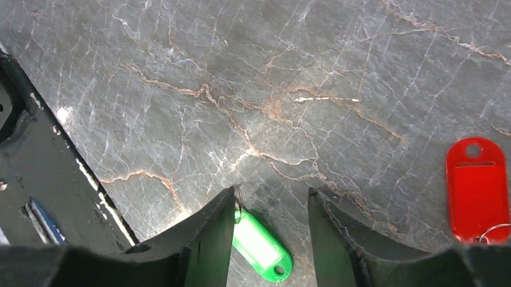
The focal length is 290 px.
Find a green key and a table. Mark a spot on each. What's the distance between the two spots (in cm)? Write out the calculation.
Green key: at (261, 245), depth ≈ 16.1 cm
Table: at (340, 80), depth ≈ 14.5 cm
Difference across the image ≈ 9.6 cm
Depth difference = 16.1 − 14.5 = 1.6 cm
Distance = √(difference across the image² + depth difference²) = √(9.6² + 1.6²) = 9.7 cm
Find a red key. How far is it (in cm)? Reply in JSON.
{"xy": [476, 188], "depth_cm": 12.4}
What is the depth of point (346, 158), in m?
0.148
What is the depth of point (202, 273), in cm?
8.3
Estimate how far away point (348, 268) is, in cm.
7.0
